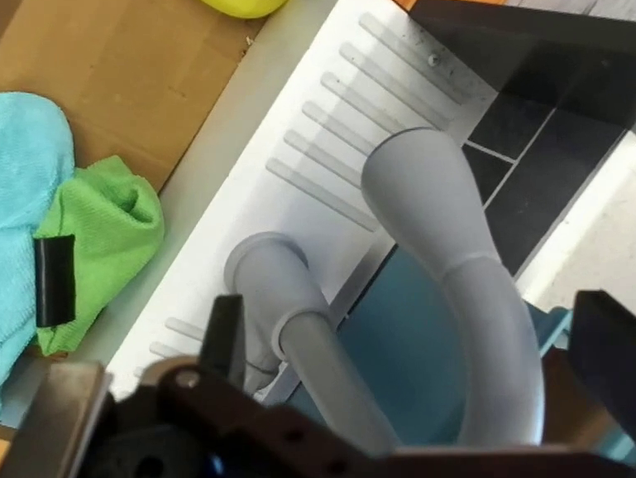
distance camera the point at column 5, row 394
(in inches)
14.9 inches

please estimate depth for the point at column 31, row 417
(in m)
0.100 meters

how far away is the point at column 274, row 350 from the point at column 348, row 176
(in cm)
11.3 centimeters

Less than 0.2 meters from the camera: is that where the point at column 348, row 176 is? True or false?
False

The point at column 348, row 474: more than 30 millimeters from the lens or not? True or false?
True

